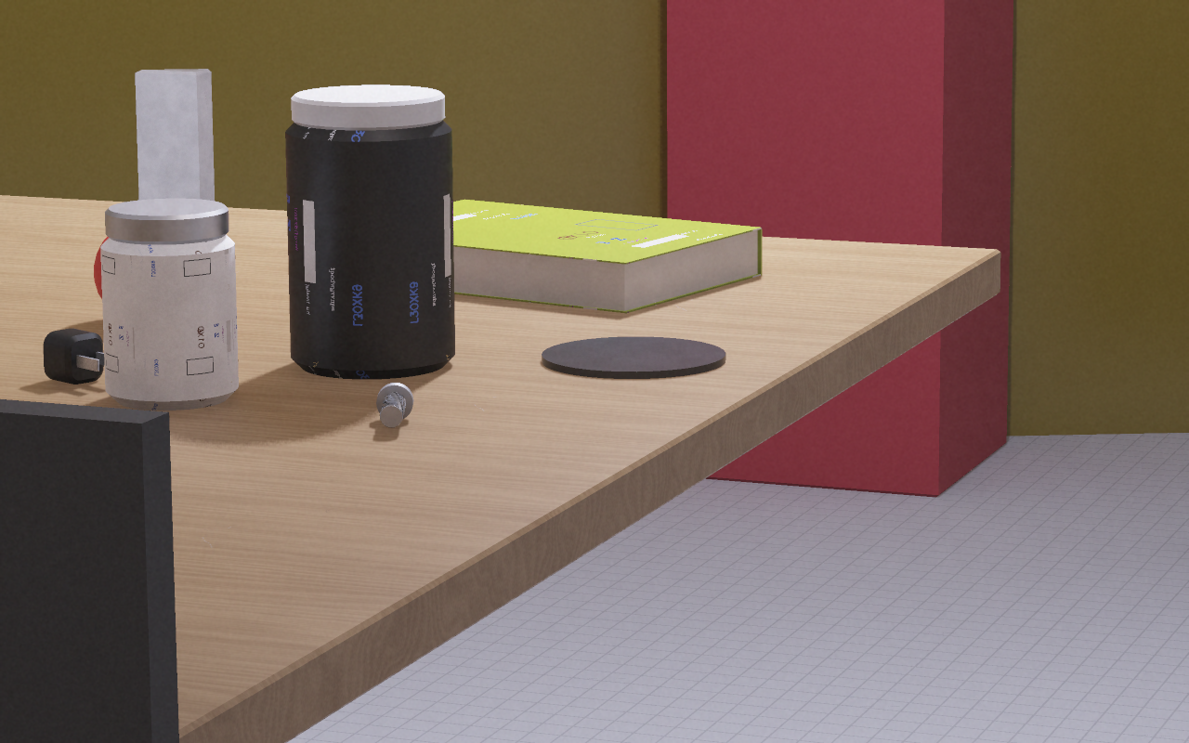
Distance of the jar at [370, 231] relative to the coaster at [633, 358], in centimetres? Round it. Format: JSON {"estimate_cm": 16}
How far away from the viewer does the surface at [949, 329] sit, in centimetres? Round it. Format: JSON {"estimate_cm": 455}
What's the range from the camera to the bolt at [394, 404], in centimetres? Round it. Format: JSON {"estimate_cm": 180}
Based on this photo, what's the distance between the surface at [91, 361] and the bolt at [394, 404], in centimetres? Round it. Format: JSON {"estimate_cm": 20}
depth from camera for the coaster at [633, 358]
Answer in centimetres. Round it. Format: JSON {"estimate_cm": 197}
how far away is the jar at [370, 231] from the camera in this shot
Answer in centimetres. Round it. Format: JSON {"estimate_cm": 192}
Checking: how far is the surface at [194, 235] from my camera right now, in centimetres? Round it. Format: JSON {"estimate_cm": 185}
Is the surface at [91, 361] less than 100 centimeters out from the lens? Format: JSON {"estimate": false}
